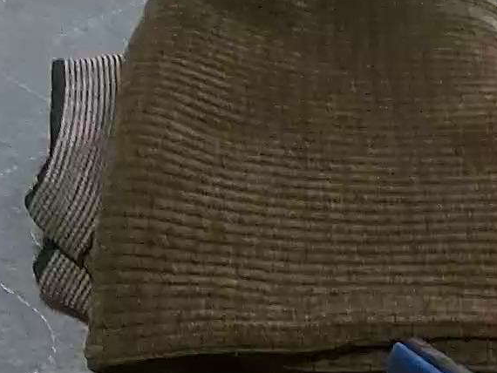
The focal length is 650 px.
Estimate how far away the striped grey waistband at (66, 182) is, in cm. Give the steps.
Real size ≈ 3.1 cm
Opposite edges: (35, 178), (101, 187)
Apparent size = √((101 - 35)² + (187 - 178)²) = 67 px
Distance from the camera = focal length × real size / apparent size = 650 × 3.1 / 67 = 30.1 cm
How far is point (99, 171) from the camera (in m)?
0.299
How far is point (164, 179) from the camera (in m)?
0.295
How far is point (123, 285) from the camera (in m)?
0.262
